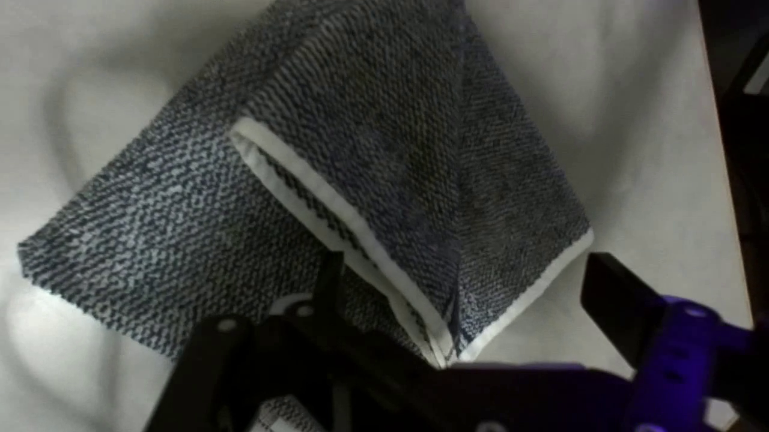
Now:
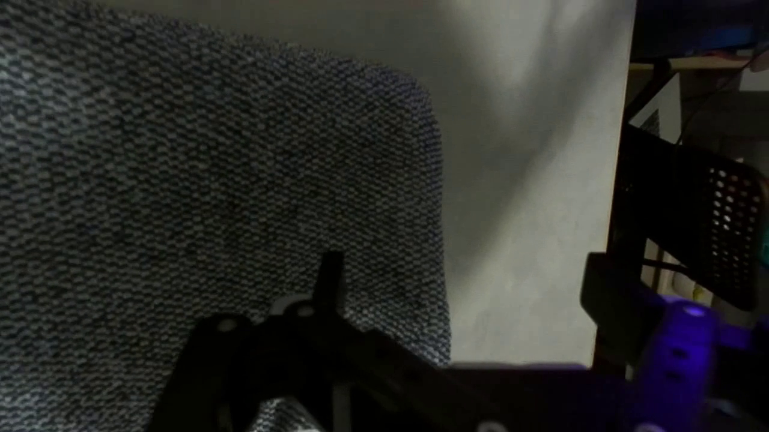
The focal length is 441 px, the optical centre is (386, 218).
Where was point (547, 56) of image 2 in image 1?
[614, 104]
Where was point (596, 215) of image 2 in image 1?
[715, 230]
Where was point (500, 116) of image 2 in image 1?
[580, 172]
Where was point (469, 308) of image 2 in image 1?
[597, 354]
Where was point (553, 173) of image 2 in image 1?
[651, 205]
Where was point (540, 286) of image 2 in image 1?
hidden
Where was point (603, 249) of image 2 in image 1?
[735, 261]
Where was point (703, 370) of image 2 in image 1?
on the gripper
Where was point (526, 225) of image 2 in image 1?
[636, 262]
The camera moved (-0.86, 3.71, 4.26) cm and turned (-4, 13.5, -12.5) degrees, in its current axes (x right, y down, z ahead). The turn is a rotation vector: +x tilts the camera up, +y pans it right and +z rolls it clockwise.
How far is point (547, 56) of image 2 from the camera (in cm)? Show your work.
In image 1: (614, 104)
Lens distortion: small
With the camera's turn undone = (614, 104) rotated by (4, -13.5, 12.5) degrees = (518, 121)
Shift in y = 121 − 56 = 65 px
Pixels from centre = 121 − 218 = -97 px
Depth = (focal length × move down − pixels from centre × move ahead) / shift = (441 × 3.71 − (-97) × 4.26) / 65 = (1636.11 − (-413.22)) / 65 = 2049.33 / 65 = 31.5 cm
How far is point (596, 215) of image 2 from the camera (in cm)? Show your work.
In image 1: (715, 230)
Lens distortion: small
With the camera's turn undone = (715, 230) rotated by (4, -13.5, 12.5) degrees = (569, 251)
Shift in y = 251 − 215 = 36 px
Pixels from centre = 251 − 218 = 33 px
Depth = (focal length × move down − pixels from centre × move ahead) / shift = (441 × 3.71 − 33 × 4.26) / 36 = (1636.11 − 140.58) / 36 = 1495.53 / 36 = 41.5 cm
